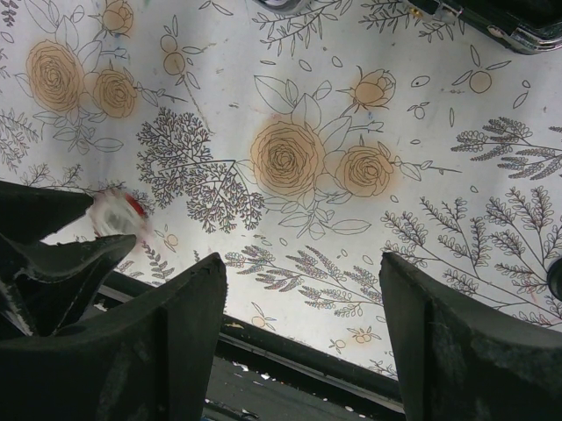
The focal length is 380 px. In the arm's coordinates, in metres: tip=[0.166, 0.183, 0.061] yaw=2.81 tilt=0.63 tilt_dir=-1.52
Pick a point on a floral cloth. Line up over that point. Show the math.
Floral cloth: at (335, 133)
Where the gripper would land: (332, 217)
Error right in the image: about 0.001 m
Error up in the image: about 0.045 m
Image right, in the arm's axes = (cos(yaw), sin(yaw)) = (cos(2.81), sin(2.81)) = (-0.946, 0.326)
Image up, in the arm's axes = (-sin(yaw), cos(yaw)) = (-0.326, -0.946)
Move = error right * image right + error up * image up = 0.001 * (-0.946, 0.326) + 0.045 * (-0.326, -0.946) = (-0.016, -0.042) m
New position = tip + move = (0.166, 0.183) + (-0.016, -0.042) = (0.150, 0.141) m
Distance to move = sqrt((-0.016)^2 + (-0.042)^2) = 0.045 m
Lined up to begin with (within 0.02 m)? 0.045 >= 0.02, so no
